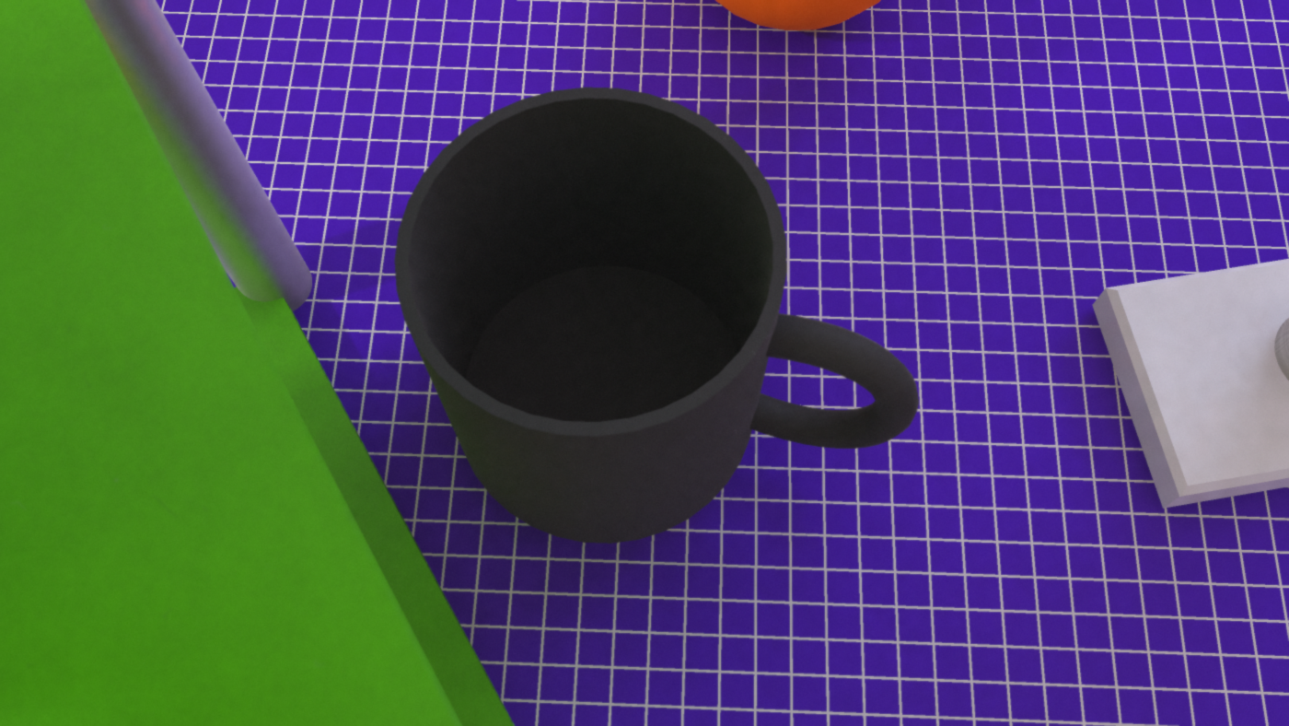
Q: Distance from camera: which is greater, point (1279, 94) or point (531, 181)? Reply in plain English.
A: Point (1279, 94) is further away.
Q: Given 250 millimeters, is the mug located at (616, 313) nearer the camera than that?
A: No.
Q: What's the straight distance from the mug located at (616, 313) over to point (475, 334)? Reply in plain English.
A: Estimated: 40 millimeters.
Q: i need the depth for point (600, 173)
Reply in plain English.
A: 303 millimeters.
